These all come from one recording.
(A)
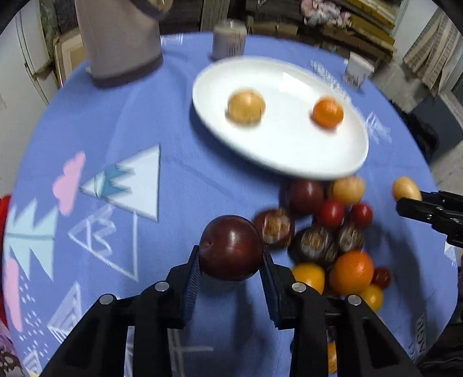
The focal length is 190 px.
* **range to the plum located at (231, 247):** 9.2 cm.
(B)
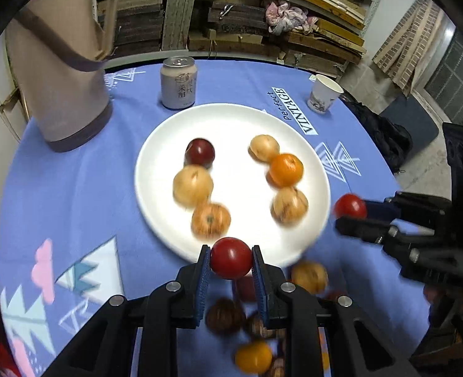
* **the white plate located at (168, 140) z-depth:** 25.3 cm.
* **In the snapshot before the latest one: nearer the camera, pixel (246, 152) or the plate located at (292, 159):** Pixel (246, 152).
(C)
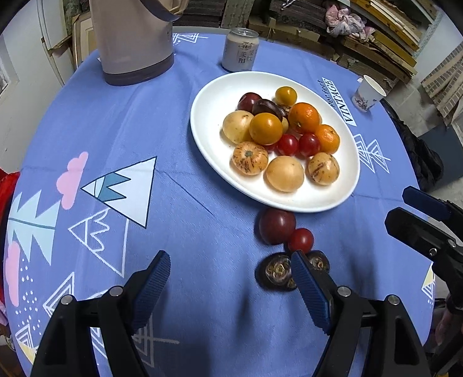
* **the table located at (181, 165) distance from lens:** 22.9 cm.
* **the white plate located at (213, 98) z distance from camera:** 26.0 cm.
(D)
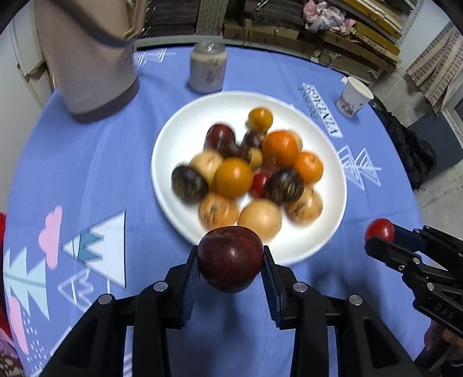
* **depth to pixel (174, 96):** 30.6 cm.
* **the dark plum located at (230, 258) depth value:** 9.0 cm.
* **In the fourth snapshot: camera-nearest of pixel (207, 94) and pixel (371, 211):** Pixel (371, 211).
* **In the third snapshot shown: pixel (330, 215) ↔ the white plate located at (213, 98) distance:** 23.6 cm.
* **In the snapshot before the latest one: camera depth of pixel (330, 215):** 23.5 cm.
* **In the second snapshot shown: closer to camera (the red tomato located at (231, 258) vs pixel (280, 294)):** Pixel (280, 294).
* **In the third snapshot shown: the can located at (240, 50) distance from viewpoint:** 28.7 cm.
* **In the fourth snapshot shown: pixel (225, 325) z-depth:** 16.9 cm.
